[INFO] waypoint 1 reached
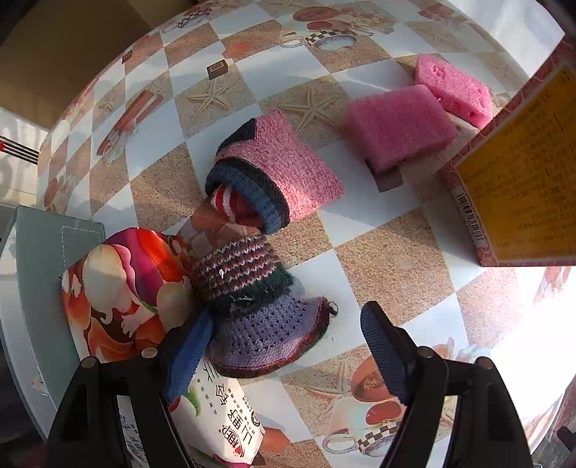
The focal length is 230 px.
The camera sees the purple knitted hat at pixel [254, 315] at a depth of 3.9 in.
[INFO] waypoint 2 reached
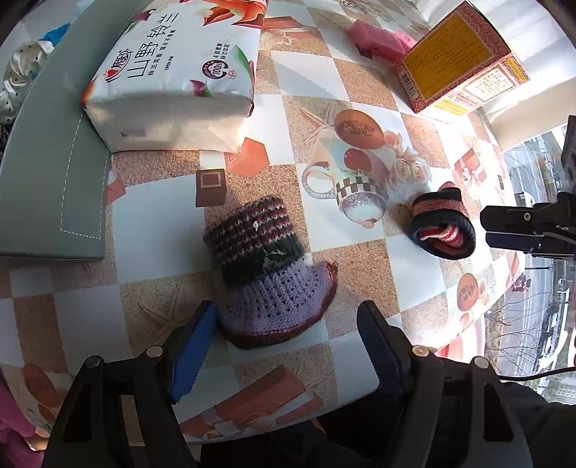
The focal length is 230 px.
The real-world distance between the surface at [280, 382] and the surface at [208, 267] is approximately 3.7 in.
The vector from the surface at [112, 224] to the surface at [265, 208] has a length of 4.3 in.
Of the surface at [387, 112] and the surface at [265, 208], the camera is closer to the surface at [265, 208].
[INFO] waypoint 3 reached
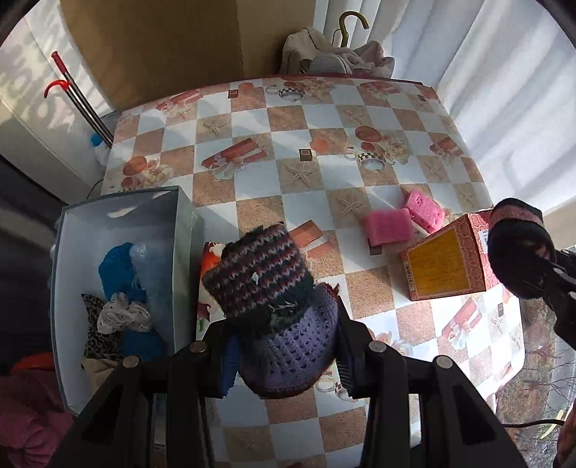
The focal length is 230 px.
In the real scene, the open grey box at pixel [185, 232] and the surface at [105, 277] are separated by 5.4 in, point to point.
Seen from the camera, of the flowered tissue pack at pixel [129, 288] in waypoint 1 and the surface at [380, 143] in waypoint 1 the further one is the surface at [380, 143] in waypoint 1.
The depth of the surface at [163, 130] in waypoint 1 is 6.8 in.
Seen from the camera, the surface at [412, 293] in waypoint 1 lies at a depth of 5.1 in.
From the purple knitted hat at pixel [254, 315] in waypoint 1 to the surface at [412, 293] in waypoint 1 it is 3.9 in.
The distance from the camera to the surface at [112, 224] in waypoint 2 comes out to 5.0 in.
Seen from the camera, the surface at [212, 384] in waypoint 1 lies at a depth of 4.1 in.
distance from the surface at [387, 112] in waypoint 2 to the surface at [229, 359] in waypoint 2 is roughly 10.6 in
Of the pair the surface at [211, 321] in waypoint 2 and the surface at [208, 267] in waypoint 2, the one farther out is the surface at [208, 267] in waypoint 2.
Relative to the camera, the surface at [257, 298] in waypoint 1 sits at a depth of 3.9 in.
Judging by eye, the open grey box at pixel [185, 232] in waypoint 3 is 9.3 in from the camera.
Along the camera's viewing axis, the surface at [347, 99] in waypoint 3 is 16.0 in out.
